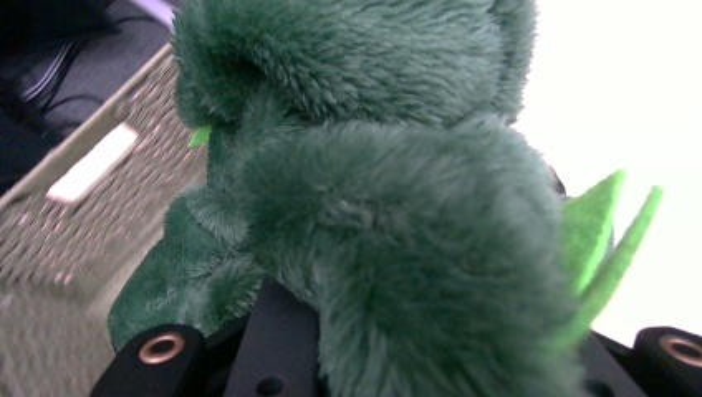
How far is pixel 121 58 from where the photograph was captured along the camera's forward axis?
136.3cm

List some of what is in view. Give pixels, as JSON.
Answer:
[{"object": "fur", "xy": [398, 248]}]

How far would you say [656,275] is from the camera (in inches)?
11.35

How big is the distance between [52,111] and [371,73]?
1.691 m

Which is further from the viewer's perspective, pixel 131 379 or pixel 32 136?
pixel 32 136

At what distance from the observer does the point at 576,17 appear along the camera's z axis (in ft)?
1.226

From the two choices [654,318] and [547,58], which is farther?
[547,58]

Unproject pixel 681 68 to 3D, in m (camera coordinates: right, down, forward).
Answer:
(0.316, -0.123, 0.339)

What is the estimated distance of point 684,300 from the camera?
0.920ft

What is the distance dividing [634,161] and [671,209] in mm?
49

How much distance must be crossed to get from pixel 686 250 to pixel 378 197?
35.2 cm

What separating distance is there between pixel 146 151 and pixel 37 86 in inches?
57.08

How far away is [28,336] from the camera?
0.276 metres

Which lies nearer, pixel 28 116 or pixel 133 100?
pixel 133 100

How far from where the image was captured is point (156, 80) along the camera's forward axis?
0.303 meters

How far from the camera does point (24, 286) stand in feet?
1.017

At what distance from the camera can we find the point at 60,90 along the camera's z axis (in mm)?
1350

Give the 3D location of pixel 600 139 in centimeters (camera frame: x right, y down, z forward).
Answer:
(23.3, -5.4, 33.0)
